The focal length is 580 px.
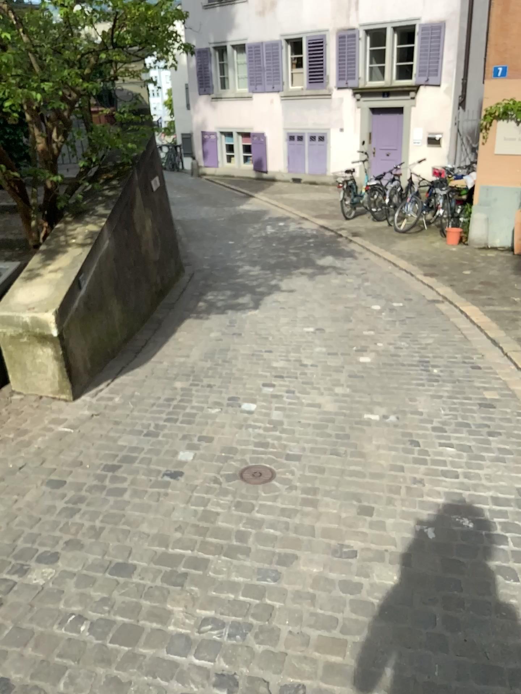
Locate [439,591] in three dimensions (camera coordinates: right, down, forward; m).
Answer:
(0.66, 0.92, 2.11)

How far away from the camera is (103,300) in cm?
447

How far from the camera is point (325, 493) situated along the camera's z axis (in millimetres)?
2736

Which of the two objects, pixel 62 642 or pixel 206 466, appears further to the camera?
pixel 206 466

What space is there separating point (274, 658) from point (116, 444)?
5.38 feet

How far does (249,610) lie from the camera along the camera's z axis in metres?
2.03

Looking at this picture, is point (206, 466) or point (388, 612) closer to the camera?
point (388, 612)

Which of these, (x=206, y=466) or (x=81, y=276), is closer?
(x=206, y=466)

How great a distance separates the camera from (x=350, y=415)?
11.8ft

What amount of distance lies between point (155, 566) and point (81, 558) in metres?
0.30

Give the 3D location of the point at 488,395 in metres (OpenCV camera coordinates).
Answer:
(1.54, 0.38, 3.91)

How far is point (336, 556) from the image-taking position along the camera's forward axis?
2.30 metres

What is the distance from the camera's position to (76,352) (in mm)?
3775

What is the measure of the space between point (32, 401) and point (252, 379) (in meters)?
1.48

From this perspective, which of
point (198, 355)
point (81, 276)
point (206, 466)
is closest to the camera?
point (206, 466)

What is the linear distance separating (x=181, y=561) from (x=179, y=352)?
257cm

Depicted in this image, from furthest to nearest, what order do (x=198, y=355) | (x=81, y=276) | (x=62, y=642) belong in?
(x=198, y=355), (x=81, y=276), (x=62, y=642)

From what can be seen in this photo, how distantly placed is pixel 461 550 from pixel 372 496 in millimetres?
491

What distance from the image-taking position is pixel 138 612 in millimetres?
2020

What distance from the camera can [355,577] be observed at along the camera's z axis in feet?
7.16

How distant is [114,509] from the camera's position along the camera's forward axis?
2598 millimetres

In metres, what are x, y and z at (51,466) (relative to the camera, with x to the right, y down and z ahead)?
(-1.06, 0.65, 2.96)

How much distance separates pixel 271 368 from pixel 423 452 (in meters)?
1.54
